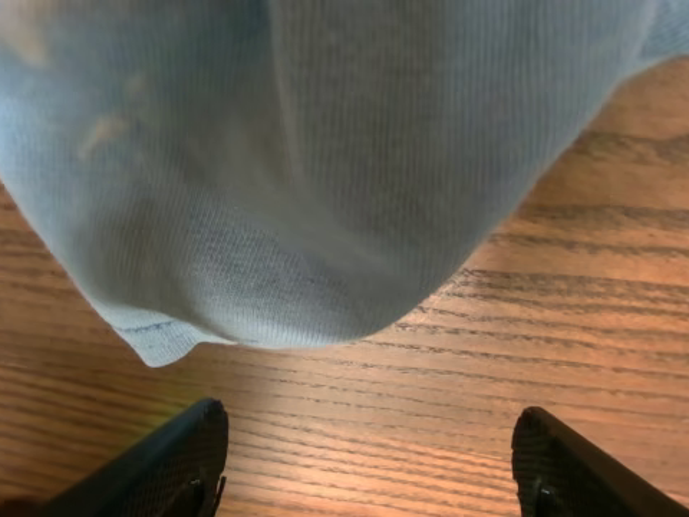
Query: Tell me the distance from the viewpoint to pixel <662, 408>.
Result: Somewhere near 0.127 meters.
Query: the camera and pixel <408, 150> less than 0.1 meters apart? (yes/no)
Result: Yes.
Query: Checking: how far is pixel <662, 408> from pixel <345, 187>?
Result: Around 0.115 meters, point to point.
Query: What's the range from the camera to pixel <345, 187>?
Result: Roughly 0.084 meters from the viewpoint.
